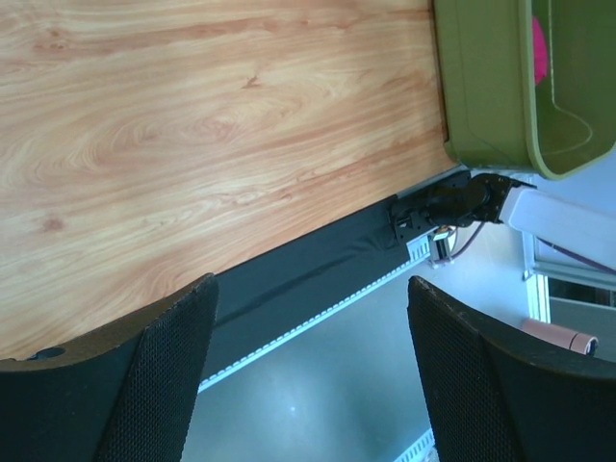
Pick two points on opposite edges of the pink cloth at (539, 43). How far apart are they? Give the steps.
Actual size ≈ 8.7 cm
Opposite edges: (539, 24), (541, 79)
Size in pixels = √((541 − 539)² + (79 − 24)²) = 55 px
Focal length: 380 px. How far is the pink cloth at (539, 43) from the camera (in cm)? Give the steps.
Distance from the camera = focal length × actual size / size in pixels = 380 × 8.7 / 55 = 60.1 cm
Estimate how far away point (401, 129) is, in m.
0.587
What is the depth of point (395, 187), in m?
0.596
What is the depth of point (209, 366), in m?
0.462
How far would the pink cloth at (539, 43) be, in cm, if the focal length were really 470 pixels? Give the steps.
Distance from the camera = focal length × actual size / size in pixels = 470 × 8.7 / 55 = 74.3 cm
